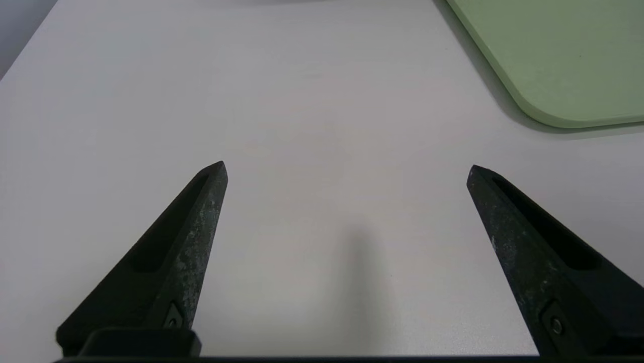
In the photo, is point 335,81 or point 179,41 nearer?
point 335,81

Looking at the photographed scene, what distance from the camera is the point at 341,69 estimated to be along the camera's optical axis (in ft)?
0.921

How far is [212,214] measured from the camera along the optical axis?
0.351ft

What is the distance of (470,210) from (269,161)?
0.440ft

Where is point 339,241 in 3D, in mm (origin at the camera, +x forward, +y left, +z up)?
(189, -10, -33)

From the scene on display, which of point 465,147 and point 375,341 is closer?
point 375,341

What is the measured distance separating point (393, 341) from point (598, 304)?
108mm

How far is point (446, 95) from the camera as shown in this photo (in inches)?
10.18

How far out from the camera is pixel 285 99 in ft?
0.854

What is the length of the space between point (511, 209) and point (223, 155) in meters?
0.185

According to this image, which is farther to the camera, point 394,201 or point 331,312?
point 394,201

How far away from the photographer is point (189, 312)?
0.085m

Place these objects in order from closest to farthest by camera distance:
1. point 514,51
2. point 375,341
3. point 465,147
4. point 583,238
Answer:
point 375,341
point 583,238
point 465,147
point 514,51

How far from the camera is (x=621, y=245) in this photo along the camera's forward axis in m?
0.183

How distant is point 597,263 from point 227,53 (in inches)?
11.97

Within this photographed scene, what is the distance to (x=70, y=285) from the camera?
178 millimetres

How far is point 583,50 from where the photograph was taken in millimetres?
284

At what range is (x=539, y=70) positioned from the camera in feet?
0.887

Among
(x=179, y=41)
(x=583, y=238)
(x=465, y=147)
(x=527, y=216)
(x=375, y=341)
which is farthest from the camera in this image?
(x=179, y=41)

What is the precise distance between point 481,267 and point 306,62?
214mm

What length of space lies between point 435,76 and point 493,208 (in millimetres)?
198

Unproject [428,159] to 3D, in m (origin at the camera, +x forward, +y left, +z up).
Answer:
(0.222, -0.073, 0.017)

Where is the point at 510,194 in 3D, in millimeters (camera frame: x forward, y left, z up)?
(101, -59, -3)
